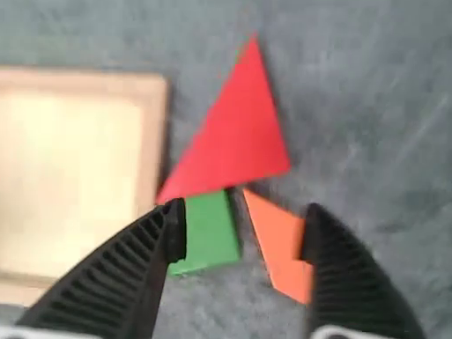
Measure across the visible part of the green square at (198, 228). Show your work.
True size ≈ 3.4 cm
Edges: (192, 197), (207, 268)
Size in the image = √((207 − 192)² + (268 − 197)²) = 73 px
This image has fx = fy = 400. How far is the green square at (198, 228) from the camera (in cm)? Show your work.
Distance from the camera = focal length × true size / size in the image = 400 × 3.4 / 73 = 18.6 cm
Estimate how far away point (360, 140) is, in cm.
19.1
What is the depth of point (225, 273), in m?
0.20
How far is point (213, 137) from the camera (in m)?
0.20
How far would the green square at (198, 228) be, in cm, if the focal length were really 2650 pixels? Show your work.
Distance from the camera = focal length × true size / size in the image = 2650 × 3.4 / 73 = 123.4 cm
